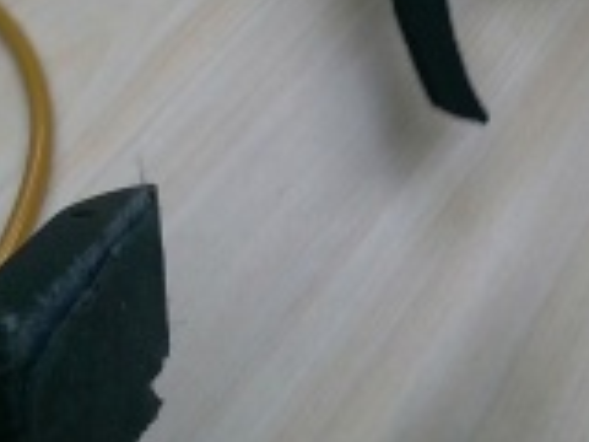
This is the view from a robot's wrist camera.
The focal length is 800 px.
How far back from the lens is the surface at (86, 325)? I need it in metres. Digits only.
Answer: 0.079
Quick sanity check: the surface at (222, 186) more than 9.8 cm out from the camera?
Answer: yes
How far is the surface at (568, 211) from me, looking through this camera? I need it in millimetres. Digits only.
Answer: 184
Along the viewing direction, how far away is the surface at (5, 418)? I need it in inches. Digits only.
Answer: 2.7
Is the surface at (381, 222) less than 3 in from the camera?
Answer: no
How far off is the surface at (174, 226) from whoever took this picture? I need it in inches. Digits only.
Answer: 7.3
